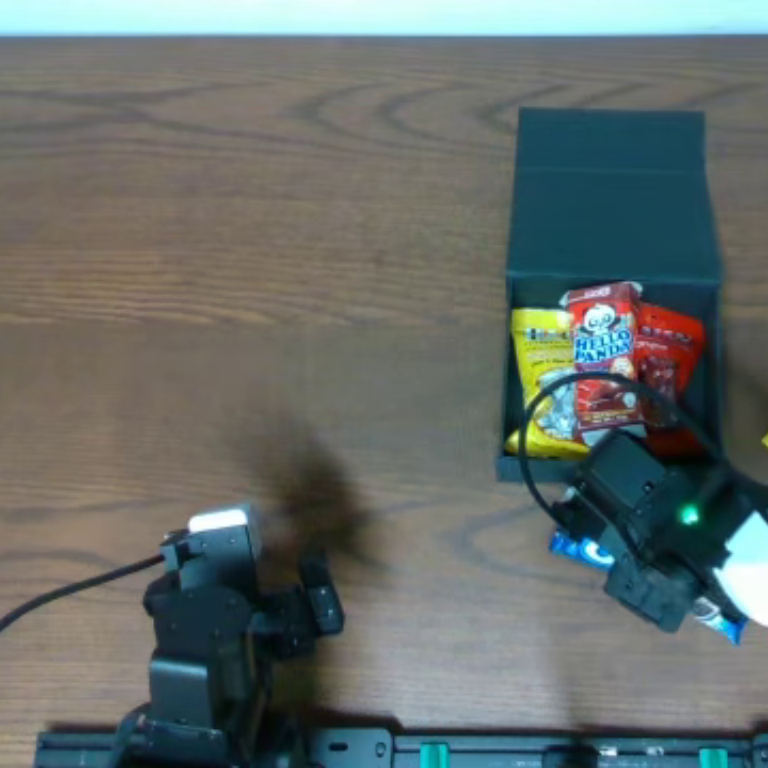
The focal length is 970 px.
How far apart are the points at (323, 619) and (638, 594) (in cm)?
24.4
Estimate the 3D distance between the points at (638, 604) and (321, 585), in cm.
24.5
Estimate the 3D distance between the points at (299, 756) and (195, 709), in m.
0.175
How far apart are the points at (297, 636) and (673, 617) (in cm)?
28.6
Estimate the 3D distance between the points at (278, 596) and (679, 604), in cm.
30.5
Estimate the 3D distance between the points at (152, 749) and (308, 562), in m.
0.170
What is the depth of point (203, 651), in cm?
57.4
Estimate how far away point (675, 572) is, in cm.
60.0
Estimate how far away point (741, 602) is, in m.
0.574
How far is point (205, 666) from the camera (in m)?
0.565
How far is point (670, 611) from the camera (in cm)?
76.1
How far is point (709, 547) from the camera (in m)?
0.582
